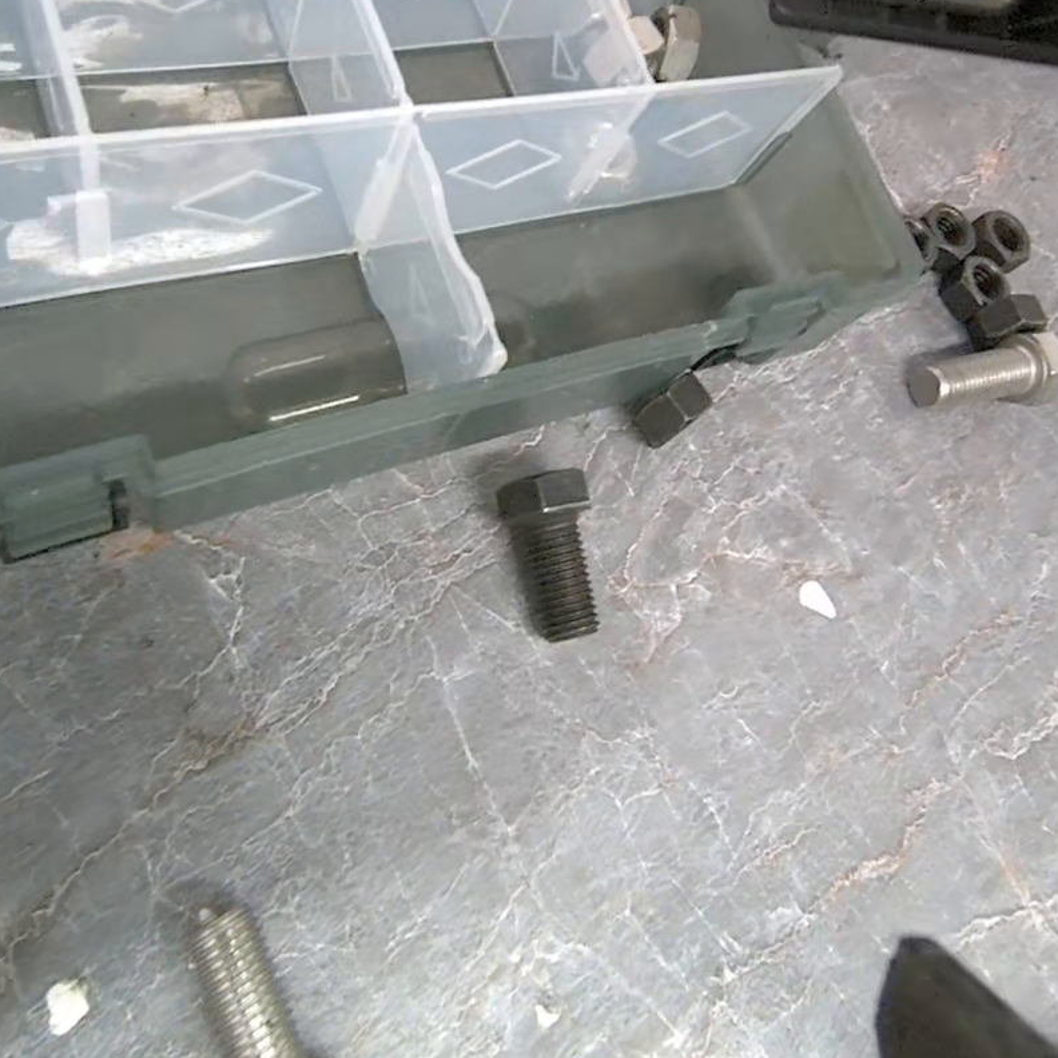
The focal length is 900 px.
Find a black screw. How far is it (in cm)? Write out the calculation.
Position in the image: (539, 502)
Endpoints: (537, 475), (577, 636)
Apparent size = sqrt((577 - 537)^2 + (636 - 475)^2) = 166 px
Physical size ≈ 4.0 cm
Depth = focal length * physical size / apparent size = 900 * 4.0 / 166 = 21.7 cm
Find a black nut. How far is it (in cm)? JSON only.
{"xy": [1002, 242], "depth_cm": 34.6}
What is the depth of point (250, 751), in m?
0.21
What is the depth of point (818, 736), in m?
0.25
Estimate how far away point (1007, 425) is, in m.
0.32
